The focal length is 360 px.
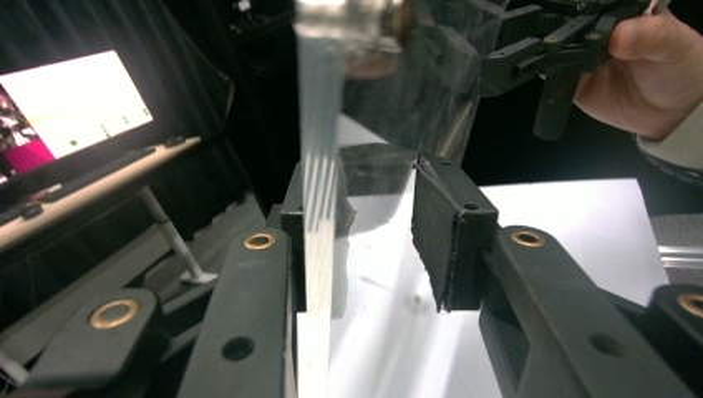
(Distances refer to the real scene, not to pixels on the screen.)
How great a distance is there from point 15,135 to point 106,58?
1.567 feet

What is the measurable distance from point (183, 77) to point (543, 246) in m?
2.343

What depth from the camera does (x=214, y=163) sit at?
243.2cm

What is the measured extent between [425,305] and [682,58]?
0.985 ft

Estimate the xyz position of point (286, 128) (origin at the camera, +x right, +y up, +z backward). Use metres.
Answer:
(-0.294, 0.317, -1.610)

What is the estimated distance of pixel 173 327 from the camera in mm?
70

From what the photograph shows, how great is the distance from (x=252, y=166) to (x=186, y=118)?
816 mm

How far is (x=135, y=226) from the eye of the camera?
1721 millimetres

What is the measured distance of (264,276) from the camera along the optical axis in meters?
0.067

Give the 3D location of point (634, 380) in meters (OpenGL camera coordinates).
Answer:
(0.037, -0.023, -0.046)

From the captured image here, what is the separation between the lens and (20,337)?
1.331 metres

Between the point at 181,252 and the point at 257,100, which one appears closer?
the point at 257,100

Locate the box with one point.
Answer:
(320, 206)

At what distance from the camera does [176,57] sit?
202.2cm

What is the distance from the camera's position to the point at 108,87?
1549 mm

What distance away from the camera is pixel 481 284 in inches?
3.36

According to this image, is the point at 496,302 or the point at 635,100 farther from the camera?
the point at 635,100

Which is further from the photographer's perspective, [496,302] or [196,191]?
[196,191]
